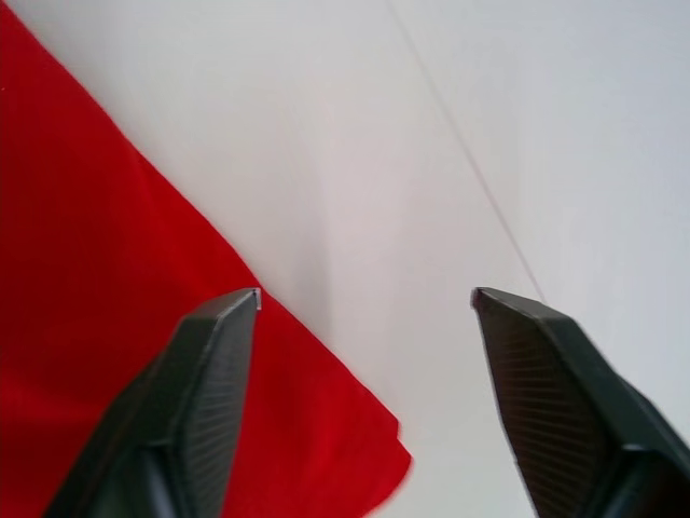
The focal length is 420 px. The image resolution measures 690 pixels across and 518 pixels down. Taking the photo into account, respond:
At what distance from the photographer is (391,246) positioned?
16.6cm

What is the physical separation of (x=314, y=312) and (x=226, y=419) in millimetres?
75

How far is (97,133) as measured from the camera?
0.398 ft

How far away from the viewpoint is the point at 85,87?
11.9 cm

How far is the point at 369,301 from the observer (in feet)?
0.52

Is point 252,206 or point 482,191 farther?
point 482,191

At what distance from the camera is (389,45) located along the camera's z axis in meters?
0.18

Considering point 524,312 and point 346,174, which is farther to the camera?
point 346,174

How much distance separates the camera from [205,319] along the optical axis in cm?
7.4

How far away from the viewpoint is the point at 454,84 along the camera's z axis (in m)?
0.19

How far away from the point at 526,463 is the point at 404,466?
0.09m

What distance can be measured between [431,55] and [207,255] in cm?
13.3

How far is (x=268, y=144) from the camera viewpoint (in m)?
0.15

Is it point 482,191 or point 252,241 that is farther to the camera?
point 482,191

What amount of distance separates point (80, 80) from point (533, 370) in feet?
0.44

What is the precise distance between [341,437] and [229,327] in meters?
0.09

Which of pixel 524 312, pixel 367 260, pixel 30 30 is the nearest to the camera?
pixel 524 312

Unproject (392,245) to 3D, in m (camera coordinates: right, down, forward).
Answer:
(0.019, -0.003, 0.166)

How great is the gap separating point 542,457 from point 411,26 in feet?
0.58

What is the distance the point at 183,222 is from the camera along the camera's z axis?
130mm

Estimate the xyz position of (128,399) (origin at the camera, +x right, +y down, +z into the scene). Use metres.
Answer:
(-0.031, 0.021, 0.061)

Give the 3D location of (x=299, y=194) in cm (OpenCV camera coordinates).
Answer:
(-1.6, -2.1, 15.0)

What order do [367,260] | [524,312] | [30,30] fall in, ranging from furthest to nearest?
[367,260]
[30,30]
[524,312]
